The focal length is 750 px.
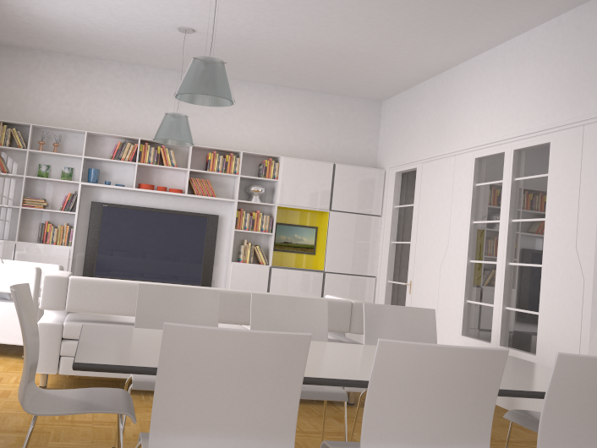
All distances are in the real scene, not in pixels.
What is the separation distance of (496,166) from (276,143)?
145 inches

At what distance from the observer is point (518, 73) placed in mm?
7168

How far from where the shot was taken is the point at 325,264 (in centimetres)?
1010

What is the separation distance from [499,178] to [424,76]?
2206 millimetres

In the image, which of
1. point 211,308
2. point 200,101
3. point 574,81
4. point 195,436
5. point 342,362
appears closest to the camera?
point 195,436

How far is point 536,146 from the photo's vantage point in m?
6.84

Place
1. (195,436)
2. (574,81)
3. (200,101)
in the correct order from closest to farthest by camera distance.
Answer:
1. (195,436)
2. (200,101)
3. (574,81)

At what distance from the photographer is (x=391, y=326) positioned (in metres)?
4.65

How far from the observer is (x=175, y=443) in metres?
2.37

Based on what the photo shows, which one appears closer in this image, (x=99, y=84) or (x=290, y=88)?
(x=99, y=84)

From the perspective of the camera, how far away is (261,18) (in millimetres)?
7405

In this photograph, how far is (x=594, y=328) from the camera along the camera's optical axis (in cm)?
550

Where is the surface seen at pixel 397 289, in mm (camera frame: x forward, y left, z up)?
(10187, -1336, -878)

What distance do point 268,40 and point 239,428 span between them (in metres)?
6.37

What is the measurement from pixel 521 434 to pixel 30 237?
21.0 feet

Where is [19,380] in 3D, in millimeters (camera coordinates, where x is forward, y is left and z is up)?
(5823, 2170, -1216)

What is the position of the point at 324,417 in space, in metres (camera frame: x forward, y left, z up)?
(4.44, -0.15, -1.13)

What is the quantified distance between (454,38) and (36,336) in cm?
550

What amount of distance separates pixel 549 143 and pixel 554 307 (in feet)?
4.72

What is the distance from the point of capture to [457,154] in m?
8.23

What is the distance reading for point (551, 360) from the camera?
6245 millimetres

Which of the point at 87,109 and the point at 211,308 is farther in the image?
the point at 87,109

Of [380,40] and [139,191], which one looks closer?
[380,40]
